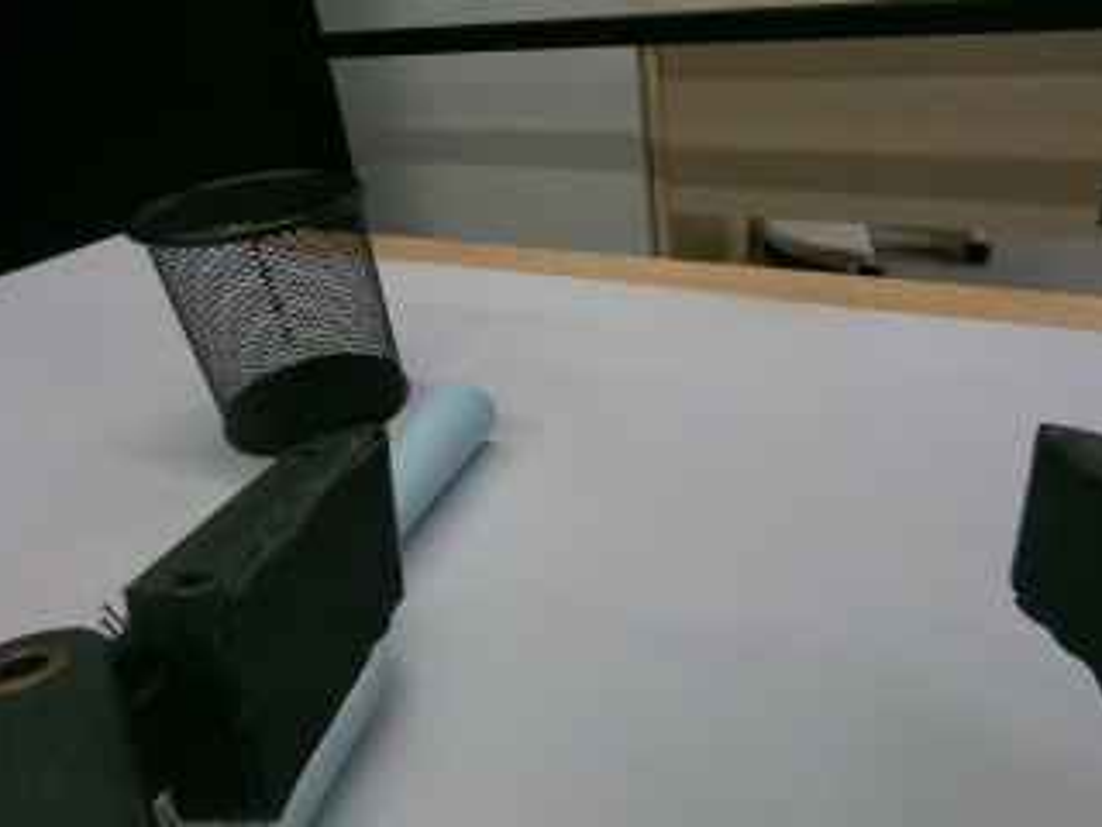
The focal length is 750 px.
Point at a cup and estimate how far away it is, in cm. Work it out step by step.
Pixel: (270, 311)
Edges: (186, 338), (375, 275)
Size in pixels = sqrt((375 - 186)**2 + (338 - 275)**2) = 199 px
Physical size ~ 7.6 cm
Depth = focal length * physical size / size in pixels = 750 * 7.6 / 199 = 28.6 cm
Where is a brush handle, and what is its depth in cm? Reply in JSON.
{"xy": [428, 442], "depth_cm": 27.8}
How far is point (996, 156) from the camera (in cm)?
125.4
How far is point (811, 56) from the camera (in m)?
1.287
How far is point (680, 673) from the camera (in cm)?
20.6
